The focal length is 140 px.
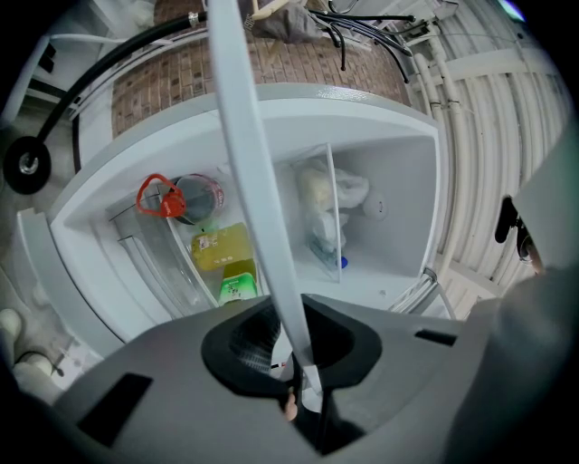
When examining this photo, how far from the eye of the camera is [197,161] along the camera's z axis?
7.31 inches

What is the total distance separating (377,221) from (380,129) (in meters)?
0.336

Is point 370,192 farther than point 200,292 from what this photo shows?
Yes

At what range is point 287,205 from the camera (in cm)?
57.1

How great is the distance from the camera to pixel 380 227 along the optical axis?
0.436 meters

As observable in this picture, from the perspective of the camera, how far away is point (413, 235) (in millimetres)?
319

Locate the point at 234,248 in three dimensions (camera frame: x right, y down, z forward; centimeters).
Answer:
(-13.6, 4.6, 32.3)

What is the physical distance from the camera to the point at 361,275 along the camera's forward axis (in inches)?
16.41

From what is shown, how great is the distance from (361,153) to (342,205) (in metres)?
0.194

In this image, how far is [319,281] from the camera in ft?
1.454

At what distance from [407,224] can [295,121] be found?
1.341 feet

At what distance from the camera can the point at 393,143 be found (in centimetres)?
28.3

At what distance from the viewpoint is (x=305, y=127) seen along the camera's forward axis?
16.3 centimetres

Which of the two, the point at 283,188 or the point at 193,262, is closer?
the point at 193,262

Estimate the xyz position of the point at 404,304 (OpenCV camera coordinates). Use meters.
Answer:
(0.318, 0.204, 0.284)

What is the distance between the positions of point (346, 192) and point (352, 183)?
0.036m

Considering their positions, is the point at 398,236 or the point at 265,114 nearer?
the point at 265,114

